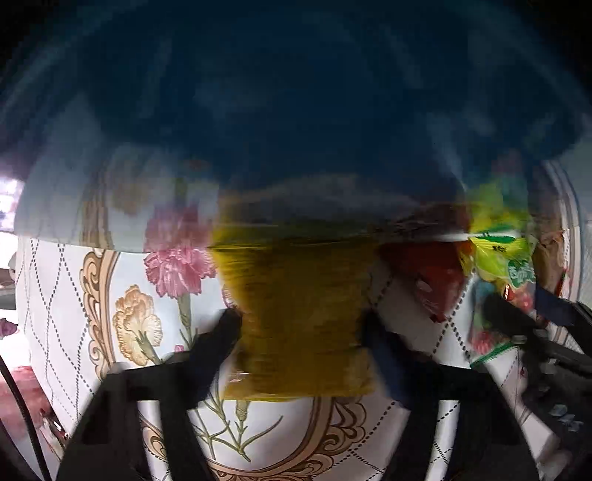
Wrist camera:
Kindly provide the distance between pixel <186, 306> and pixel <436, 318>. I need it in cm. Digits only. 14.8
What's the camera's distance to pixel <121, 342>? I need it in cm. Digits only. 11.4
How far does the camera sit from pixel <436, 318>? I need it in cm. Digits only. 11.5
camera to pixel <362, 427> distance pls
I need it in cm. Digits only. 10.8
What's the z-distance of pixel <114, 329> from the camera? I need it in cm. Digits only. 11.5
